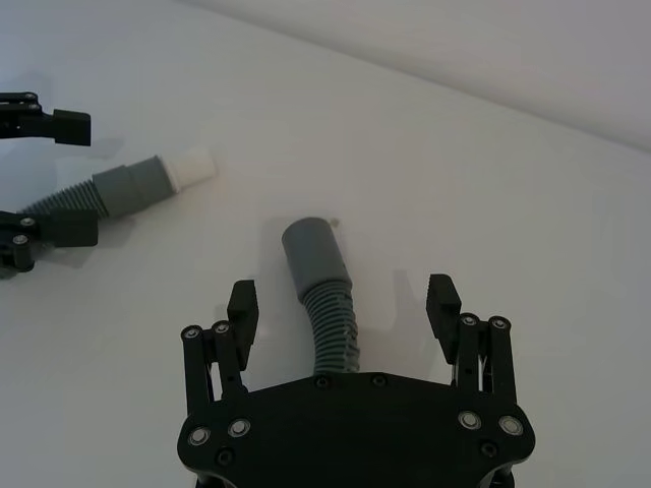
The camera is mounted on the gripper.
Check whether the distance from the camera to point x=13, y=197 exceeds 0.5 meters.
No
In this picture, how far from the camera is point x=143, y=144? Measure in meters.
Depth: 0.239 meters.
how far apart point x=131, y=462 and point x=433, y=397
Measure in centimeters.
Best guess: 12.4 centimeters.
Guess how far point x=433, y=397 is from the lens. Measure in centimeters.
Its depth is about 10.9 centimeters.
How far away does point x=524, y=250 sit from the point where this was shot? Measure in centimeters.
Around 20.9 centimeters.
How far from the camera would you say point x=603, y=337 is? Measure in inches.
I'd estimate 7.3 inches.
